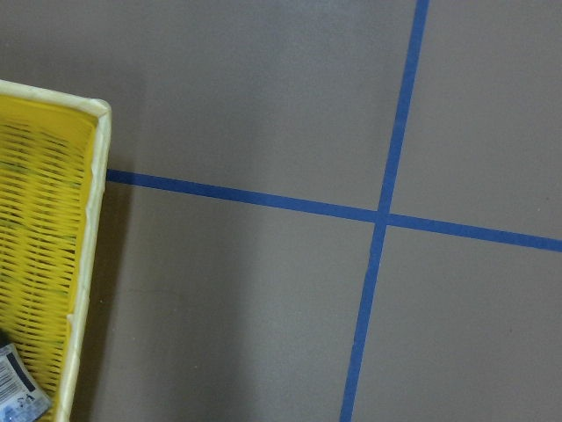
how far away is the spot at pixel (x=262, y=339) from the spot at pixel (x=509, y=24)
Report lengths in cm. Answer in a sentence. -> I'd say 33.6 cm.
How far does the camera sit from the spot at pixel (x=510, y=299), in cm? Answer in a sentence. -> The spot at pixel (x=510, y=299) sits about 34.9 cm away.
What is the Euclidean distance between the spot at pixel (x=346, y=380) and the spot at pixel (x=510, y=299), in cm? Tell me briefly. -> Looks like 15.8 cm.
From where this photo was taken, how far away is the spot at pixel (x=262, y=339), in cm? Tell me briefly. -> Roughly 34.9 cm from the viewpoint.
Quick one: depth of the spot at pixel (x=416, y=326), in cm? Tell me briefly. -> About 35.0 cm from the camera.
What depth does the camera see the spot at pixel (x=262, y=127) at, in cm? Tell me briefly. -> Somewhere near 33.8 cm.
